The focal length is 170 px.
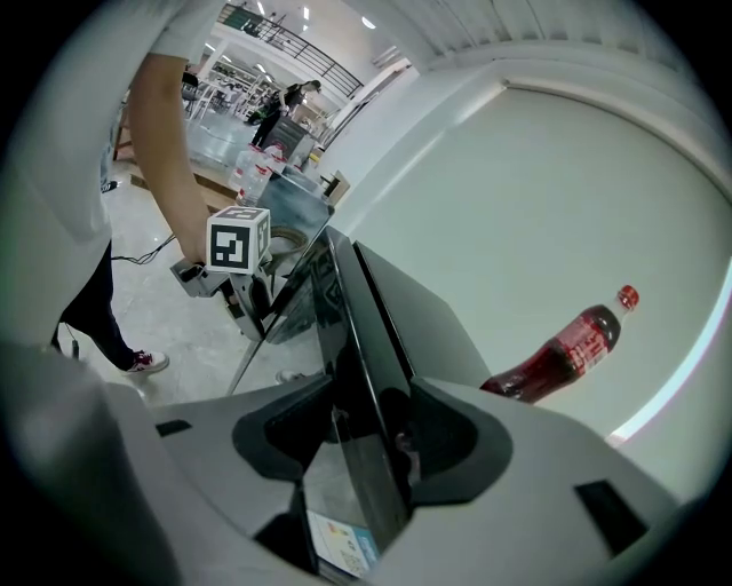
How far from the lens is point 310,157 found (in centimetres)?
246.2

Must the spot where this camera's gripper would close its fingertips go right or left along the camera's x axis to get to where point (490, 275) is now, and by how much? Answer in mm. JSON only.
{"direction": "right", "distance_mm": 483}

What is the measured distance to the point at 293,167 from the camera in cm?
125.8

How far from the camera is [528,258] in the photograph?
1.674 feet

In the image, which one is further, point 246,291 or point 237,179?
point 237,179

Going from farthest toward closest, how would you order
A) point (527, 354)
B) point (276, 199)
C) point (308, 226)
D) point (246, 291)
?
point (308, 226), point (276, 199), point (527, 354), point (246, 291)

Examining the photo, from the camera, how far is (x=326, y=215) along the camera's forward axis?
1243 mm

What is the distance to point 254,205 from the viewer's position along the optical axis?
1.495 meters

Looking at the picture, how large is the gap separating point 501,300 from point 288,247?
125.3 centimetres

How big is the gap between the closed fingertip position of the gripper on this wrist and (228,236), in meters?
0.211

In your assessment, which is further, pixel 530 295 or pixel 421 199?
pixel 421 199

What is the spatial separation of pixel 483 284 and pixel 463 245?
20.8cm

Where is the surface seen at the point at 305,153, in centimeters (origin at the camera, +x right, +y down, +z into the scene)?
(-103.2, -223.7, 219.6)

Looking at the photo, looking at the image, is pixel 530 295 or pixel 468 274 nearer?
pixel 530 295

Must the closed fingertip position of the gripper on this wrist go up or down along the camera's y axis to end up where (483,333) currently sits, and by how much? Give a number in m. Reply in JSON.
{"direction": "down", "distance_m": 0.093}

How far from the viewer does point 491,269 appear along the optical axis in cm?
61.2

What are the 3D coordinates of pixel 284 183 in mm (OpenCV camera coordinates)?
(-577, -740, 961)

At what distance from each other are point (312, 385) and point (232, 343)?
3.846ft

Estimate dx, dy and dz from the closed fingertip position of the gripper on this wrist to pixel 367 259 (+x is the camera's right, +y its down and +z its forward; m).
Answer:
(0.003, -0.090, 0.068)

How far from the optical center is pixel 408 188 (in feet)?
3.508

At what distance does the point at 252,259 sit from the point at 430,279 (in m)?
0.756

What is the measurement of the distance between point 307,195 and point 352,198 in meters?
0.339

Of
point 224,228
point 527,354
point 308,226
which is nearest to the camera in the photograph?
point 224,228

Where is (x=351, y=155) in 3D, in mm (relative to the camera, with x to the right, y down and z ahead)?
(-202, -1451, 1499)

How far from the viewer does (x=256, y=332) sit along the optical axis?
23.6 centimetres

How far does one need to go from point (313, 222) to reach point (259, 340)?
122.0cm

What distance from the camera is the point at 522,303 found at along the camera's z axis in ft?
1.649
